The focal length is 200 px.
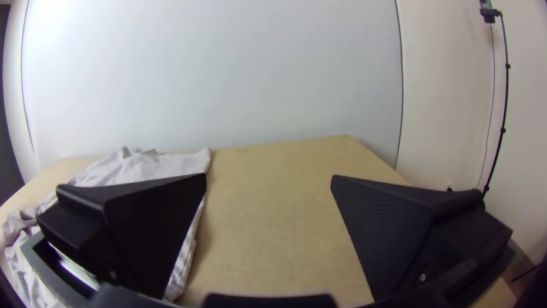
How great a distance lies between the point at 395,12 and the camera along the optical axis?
47.1 cm

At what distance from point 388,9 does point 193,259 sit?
826 mm

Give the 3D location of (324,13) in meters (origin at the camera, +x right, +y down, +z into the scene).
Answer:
(0.152, -0.400, 0.465)

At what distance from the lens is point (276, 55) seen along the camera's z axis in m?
0.50

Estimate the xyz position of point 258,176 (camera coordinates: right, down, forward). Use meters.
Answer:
(-0.030, 0.048, 0.421)

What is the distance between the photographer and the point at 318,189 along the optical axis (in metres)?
0.36

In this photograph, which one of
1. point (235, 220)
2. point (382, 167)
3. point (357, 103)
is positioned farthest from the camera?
point (357, 103)

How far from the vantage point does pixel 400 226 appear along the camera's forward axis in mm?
54

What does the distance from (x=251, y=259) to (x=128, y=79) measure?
60.1 centimetres

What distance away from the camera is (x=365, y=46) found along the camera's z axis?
517 mm

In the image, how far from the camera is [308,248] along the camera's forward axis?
0.24 meters

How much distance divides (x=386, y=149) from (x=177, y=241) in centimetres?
75.4

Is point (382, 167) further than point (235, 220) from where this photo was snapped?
Yes

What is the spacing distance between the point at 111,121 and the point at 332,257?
0.72m

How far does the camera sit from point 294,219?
0.29m

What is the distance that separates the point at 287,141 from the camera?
0.60 m

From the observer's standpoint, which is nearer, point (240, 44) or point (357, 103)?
point (240, 44)

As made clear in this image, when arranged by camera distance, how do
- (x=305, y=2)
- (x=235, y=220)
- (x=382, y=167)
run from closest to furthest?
(x=235, y=220) → (x=382, y=167) → (x=305, y=2)

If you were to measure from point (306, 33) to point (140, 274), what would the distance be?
0.59 metres

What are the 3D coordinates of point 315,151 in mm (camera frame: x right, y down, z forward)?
(107, -6, 514)

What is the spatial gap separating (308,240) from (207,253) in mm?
134

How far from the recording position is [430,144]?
1.868ft

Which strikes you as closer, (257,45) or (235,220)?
(235,220)
